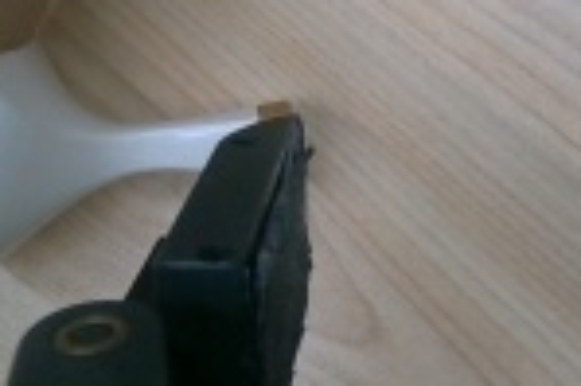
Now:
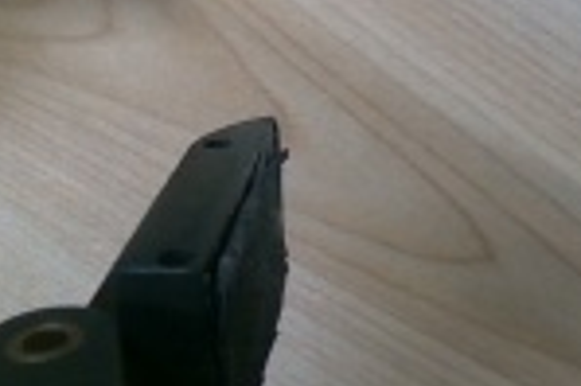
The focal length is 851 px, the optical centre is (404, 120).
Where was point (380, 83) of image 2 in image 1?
[457, 301]
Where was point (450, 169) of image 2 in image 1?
[509, 382]
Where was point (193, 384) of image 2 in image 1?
on the gripper
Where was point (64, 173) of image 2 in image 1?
hidden
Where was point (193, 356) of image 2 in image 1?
on the gripper
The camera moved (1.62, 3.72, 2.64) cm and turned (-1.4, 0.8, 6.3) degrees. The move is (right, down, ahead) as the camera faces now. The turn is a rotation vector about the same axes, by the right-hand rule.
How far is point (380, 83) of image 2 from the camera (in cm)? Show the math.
Same point in image 1: (457, 301)
Lens distortion: small
Without the rotation = (457, 301) rotated by (1.4, -0.8, -6.3) degrees = (463, 273)
Parallax in y = 273 - 83 = 190 px
Pixels from centre = 273 - 120 = 153 px
Depth = (focal length * move down - pixels from centre * move ahead) / parallax = (851 * 3.72 - 153 * 2.64) / 190 = (3165.72 - 403.92) / 190 = 2761.8 / 190 = 14.5 cm
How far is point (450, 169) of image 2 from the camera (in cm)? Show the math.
Same point in image 1: (509, 382)
Lens distortion: small
Without the rotation = (509, 382) rotated by (1.4, -0.8, -6.3) degrees = (523, 347)
Parallax in y = 347 - 169 = 178 px
Pixels from centre = 347 - 120 = 227 px
Depth = (focal length * move down - pixels from centre * move ahead) / parallax = (851 * 3.72 - 227 * 2.64) / 178 = (3165.72 - 599.28) / 178 = 2566.44 / 178 = 14.4 cm
